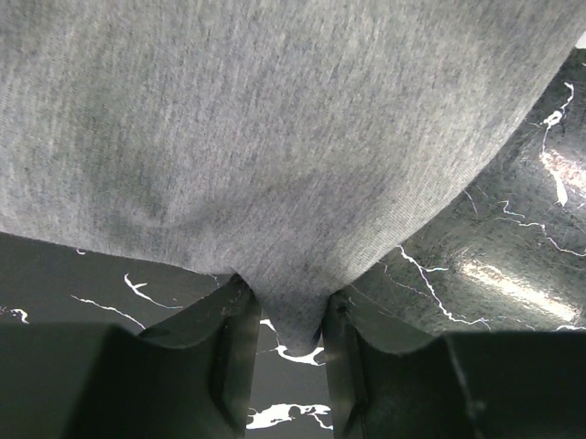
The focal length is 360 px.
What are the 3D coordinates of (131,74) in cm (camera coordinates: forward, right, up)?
(10.4, -4.8, 4.4)

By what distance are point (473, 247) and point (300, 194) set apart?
8.9 cm

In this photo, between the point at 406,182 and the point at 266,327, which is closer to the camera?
the point at 406,182

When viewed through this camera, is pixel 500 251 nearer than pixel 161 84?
No

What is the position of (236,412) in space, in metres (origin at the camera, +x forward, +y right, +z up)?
(0.082, -0.013, -0.044)

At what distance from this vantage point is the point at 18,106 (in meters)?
0.10

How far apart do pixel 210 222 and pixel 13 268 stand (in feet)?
0.30

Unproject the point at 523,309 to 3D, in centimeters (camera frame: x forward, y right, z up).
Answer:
(17.3, 11.2, -4.3)

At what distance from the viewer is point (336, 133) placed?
112 mm

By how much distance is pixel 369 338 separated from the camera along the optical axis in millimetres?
70

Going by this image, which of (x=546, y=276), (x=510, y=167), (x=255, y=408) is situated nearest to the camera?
(x=510, y=167)

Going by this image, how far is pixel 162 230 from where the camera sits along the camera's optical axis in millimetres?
121

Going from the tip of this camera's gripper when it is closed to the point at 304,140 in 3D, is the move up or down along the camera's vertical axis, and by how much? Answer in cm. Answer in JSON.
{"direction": "up", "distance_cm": 4.5}

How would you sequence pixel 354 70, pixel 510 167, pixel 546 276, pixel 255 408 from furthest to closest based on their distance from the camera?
pixel 255 408 → pixel 546 276 → pixel 510 167 → pixel 354 70

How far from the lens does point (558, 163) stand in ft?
0.47

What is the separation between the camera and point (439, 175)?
0.388 feet

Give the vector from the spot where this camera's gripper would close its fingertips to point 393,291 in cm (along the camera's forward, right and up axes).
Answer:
(1.4, 4.7, -1.2)

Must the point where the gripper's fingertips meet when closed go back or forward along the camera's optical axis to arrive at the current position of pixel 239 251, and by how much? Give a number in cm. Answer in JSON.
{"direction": "back", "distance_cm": 2.9}

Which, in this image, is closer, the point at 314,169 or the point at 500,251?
the point at 314,169

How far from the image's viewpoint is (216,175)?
0.375ft

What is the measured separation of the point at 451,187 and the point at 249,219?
6.9 cm

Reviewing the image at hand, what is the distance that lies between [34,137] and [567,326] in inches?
9.54

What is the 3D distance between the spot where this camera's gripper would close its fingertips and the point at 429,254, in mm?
62

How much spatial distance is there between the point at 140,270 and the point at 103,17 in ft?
0.30

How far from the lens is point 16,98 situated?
10.3 cm

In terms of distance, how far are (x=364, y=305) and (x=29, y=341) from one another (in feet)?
0.26

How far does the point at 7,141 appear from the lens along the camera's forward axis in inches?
4.16
